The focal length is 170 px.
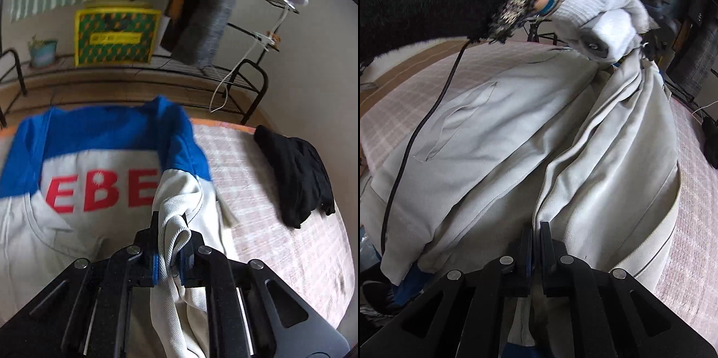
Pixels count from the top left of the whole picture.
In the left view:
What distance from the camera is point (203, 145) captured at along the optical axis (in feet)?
0.932

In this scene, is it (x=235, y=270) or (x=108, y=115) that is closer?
(x=235, y=270)

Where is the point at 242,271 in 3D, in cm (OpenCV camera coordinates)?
(3.1, 4.5, 6.9)

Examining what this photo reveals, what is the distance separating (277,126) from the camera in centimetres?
106.6

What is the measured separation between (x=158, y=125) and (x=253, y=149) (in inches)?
8.08

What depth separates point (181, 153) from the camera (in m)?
0.184

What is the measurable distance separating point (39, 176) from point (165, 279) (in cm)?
18.9

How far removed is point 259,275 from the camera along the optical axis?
59mm

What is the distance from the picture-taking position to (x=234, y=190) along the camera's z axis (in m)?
0.251

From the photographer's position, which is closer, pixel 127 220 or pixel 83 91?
pixel 127 220

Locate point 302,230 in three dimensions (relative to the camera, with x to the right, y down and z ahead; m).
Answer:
(0.238, 0.100, 0.251)

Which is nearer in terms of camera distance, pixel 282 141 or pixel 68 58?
pixel 282 141

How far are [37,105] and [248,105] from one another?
140.6 centimetres

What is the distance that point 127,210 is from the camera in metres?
0.173

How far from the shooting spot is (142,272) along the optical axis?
0.227 feet

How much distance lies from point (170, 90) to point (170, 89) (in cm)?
1.4

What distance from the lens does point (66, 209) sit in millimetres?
150
